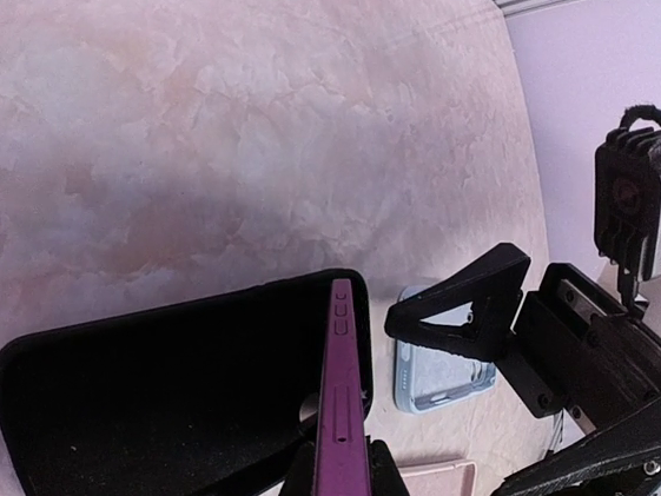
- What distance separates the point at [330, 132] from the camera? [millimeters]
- 199 mm
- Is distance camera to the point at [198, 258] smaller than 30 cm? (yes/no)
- yes
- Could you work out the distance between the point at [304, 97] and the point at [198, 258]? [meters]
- 0.094 m
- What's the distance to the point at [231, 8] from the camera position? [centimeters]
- 15.5 cm
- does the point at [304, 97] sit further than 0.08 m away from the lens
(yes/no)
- yes
